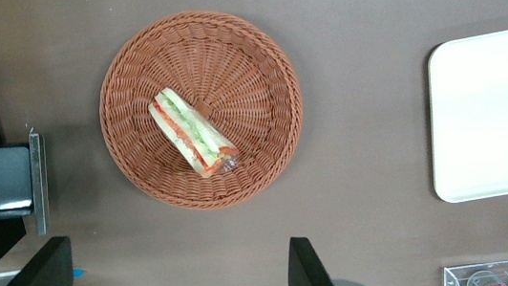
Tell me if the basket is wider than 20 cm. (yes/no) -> yes
